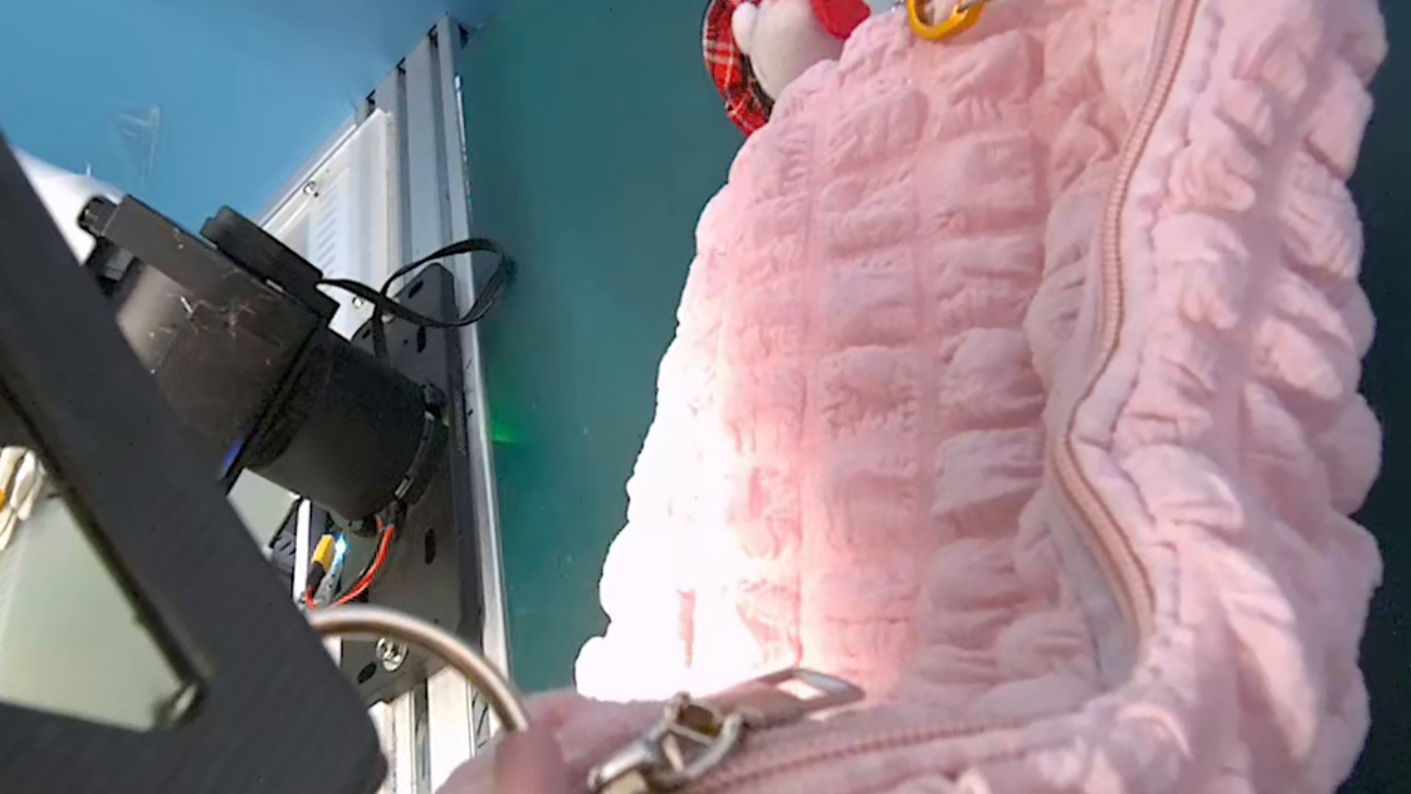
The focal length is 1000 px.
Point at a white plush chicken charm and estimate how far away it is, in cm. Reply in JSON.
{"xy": [783, 18], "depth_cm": 27.6}
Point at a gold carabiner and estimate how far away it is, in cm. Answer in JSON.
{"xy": [953, 24], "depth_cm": 22.6}
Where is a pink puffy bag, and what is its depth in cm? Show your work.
Position in the image: (1003, 478)
Opposite edges: (680, 306), (1365, 615)
Size in the image = √((1365 - 680)² + (615 - 306)²) = 751 px
True size ≈ 14.4 cm
Depth = focal length · true size / size in the image = 1000 · 14.4 / 751 = 19.2 cm
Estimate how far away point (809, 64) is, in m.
0.27
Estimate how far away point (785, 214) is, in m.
0.24
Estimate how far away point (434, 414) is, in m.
0.43
